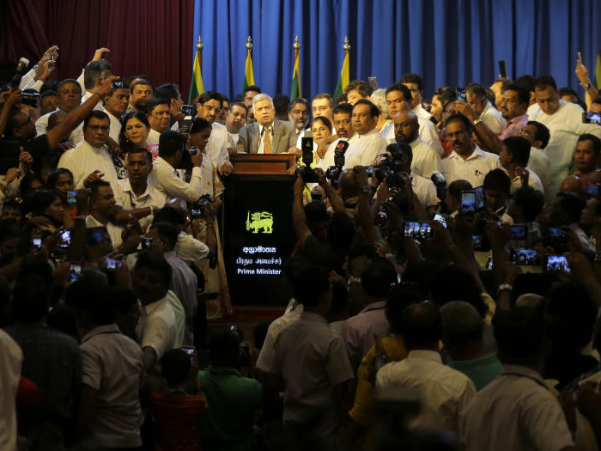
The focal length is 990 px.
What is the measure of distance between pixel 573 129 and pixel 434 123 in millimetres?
1419

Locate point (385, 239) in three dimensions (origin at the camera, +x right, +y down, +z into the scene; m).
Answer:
(0.54, 0.09, 6.27)

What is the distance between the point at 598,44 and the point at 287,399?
1190cm

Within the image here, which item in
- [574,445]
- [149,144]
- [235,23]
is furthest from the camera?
[235,23]

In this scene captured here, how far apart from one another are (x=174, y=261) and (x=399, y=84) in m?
3.55

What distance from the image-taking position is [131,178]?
648 centimetres

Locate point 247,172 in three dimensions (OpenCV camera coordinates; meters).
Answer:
(-0.43, -0.43, 8.00)

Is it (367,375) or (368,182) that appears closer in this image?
(367,375)

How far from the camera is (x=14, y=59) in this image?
43.3 feet

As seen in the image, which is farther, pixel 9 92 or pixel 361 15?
pixel 361 15

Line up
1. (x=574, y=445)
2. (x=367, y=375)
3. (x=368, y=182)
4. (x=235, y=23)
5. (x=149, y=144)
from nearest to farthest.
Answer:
(x=574, y=445)
(x=367, y=375)
(x=368, y=182)
(x=149, y=144)
(x=235, y=23)

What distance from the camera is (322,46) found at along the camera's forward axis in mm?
14386

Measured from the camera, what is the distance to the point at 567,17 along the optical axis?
577 inches

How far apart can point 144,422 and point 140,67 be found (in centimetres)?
1007

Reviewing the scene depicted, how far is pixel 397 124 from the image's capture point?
7397mm

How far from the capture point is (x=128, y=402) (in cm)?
410

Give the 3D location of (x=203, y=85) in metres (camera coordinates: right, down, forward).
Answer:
(-1.33, -1.91, 13.53)

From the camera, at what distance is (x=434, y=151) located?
7.42 meters

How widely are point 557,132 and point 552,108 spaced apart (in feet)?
1.30

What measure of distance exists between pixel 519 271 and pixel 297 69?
8262 millimetres

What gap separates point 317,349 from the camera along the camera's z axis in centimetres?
414

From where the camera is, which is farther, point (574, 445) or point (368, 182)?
point (368, 182)

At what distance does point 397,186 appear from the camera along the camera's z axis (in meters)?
6.01
